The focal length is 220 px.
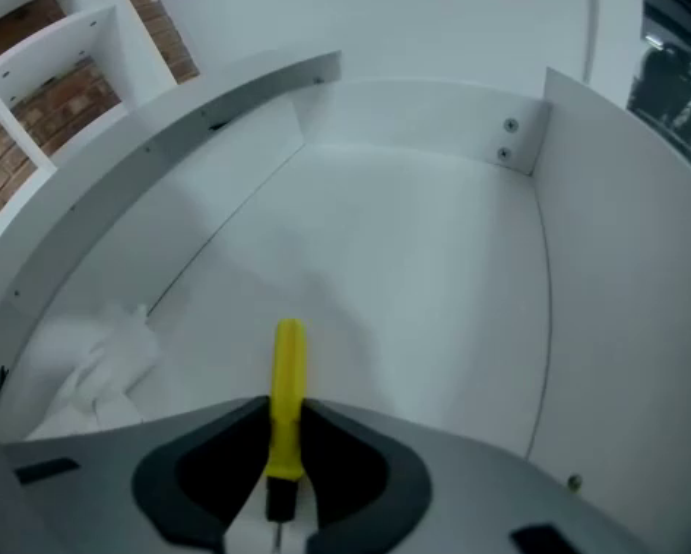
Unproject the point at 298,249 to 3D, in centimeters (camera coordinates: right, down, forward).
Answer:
(-3.4, -2.1, 16.0)

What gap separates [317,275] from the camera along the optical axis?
14.6 cm

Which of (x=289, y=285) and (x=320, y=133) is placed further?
(x=320, y=133)

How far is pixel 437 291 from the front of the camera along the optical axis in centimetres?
13.3

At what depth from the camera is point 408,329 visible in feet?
0.400

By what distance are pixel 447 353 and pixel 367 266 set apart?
70mm

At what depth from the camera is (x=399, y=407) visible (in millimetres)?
100

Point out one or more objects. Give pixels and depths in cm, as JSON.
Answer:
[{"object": "screwdriver", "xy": [289, 386], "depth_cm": 10.1}, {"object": "drawer", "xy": [418, 259], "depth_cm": 14.7}]

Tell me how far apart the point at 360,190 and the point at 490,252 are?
112 millimetres

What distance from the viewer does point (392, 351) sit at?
11.6 centimetres

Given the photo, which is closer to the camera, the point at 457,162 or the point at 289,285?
the point at 289,285

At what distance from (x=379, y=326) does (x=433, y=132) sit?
204mm

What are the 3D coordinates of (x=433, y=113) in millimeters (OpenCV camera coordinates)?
(91, -157, 191)

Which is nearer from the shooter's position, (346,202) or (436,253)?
(436,253)

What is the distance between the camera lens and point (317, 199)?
189 millimetres

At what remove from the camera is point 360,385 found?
10.7cm

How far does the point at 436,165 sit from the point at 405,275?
5.29 inches

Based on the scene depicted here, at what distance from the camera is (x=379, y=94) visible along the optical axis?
0.192 meters
